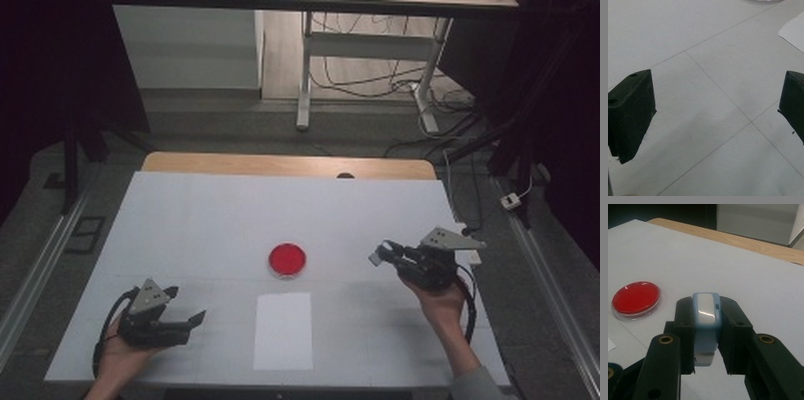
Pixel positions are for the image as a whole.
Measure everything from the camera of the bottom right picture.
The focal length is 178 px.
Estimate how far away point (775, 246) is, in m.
0.429
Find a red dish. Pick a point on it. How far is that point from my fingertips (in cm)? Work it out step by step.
Where the fingertips would meet: at (703, 315), depth ≈ 11.2 cm
Red dish: at (637, 298), depth ≈ 28.2 cm
Forward = object depth - fingertip depth = 28.2 - 11.2 = 17.0 cm
Right of the fingertips ≈ -9.1 cm
Down from the fingertips ≈ -1.5 cm
Distance = sqrt(forward^2 + right^2 + down^2) = sqrt(17.0^2 + (-9.1)^2 + (-1.5)^2) = 19.3 cm
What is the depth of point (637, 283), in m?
0.307
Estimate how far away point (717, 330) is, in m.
0.088
